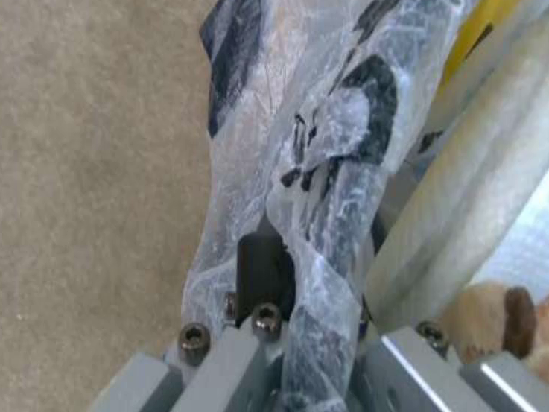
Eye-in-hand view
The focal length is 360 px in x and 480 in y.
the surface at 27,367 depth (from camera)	35 centimeters
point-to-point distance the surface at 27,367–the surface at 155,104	26 centimeters
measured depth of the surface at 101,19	44 centimeters
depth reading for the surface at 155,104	43 centimeters
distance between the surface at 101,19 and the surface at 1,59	12 centimeters
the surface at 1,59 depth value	41 centimeters
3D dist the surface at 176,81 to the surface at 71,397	29 centimeters
